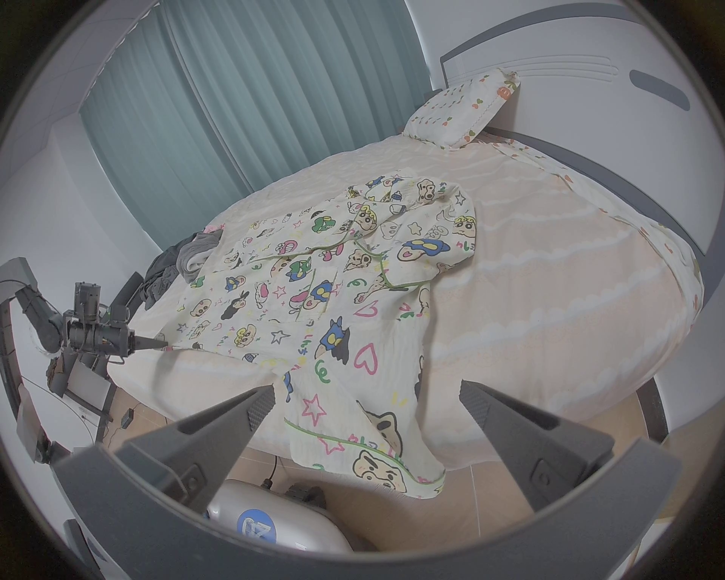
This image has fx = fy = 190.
Relative to the camera, is pixel (321,414) farther off than pixel (277,146)? Write 1 for yes and 0 for no. 0
Relative to the camera, is pixel (504,303) farther off than pixel (529,377)? Write 1 for yes and 0 for no. 1
Relative to the camera, is pixel (424,116) farther off than pixel (229,294)? Write 1 for yes and 0 for no. 1
How far away does pixel (279,122) sit from the point where this was shot? No need to be exact. Don't use digits. One thousand one hundred twenty-eight millimetres
Estimate the true distance between pixel (229,294) and pixel (279,122). No need to be exact. Don't use digits. One thousand five hundred fifty-three millimetres
Measure how far pixel (321,414) and pixel (424,116) are from each other. No need to be exact. Don't use digits. One thousand one hundred seventy-three millimetres
I want to know how far pixel (277,146) is from pixel (504,303). No need to be exact. Don't use digits. One thousand seven hundred ninety-one millimetres
